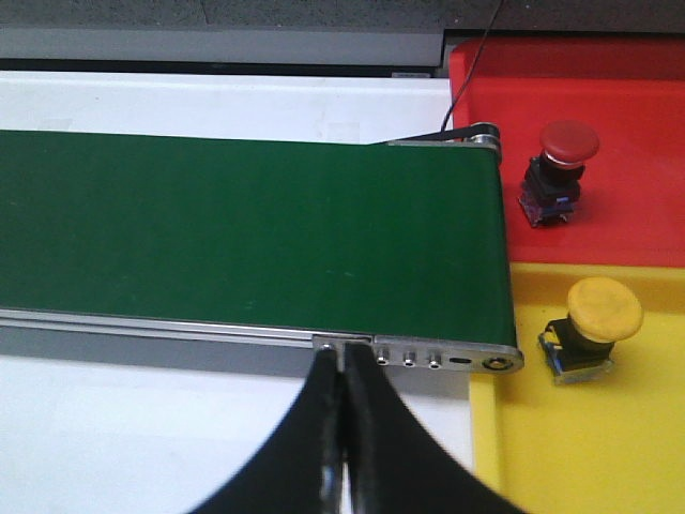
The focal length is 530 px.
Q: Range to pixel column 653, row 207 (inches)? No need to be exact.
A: around 16 inches
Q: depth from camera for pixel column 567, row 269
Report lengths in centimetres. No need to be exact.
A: around 35 centimetres
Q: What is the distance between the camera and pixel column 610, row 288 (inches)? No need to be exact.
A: around 11 inches
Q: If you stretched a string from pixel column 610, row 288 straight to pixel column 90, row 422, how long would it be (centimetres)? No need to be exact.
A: around 32 centimetres
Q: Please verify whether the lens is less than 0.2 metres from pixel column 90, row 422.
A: no
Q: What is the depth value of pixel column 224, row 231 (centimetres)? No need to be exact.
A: around 34 centimetres
